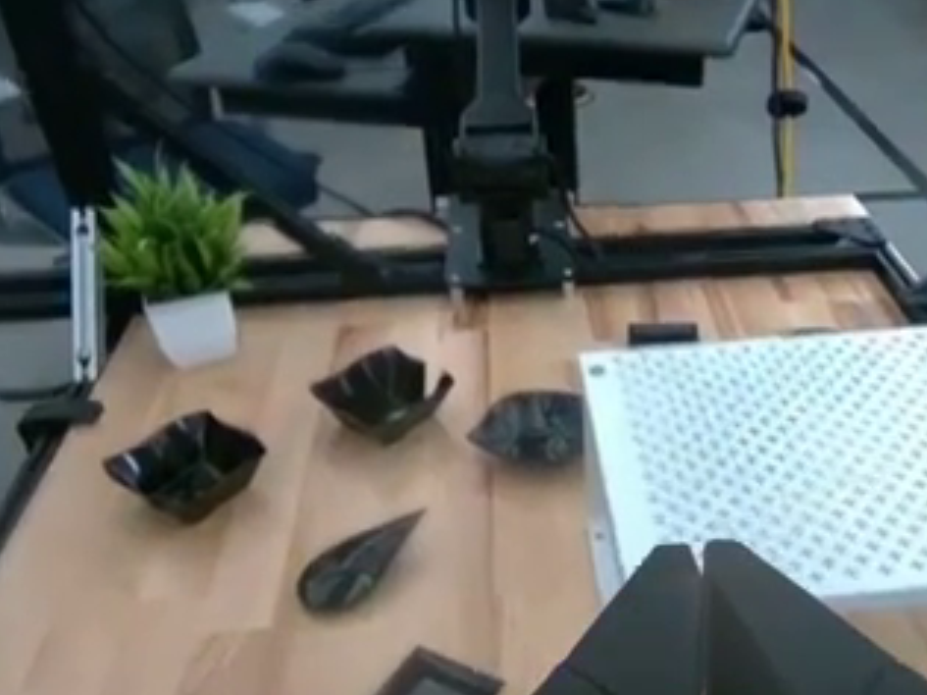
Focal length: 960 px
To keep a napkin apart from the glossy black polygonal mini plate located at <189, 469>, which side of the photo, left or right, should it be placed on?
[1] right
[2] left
[1] right
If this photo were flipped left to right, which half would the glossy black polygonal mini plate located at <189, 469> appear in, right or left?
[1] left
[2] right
[2] right
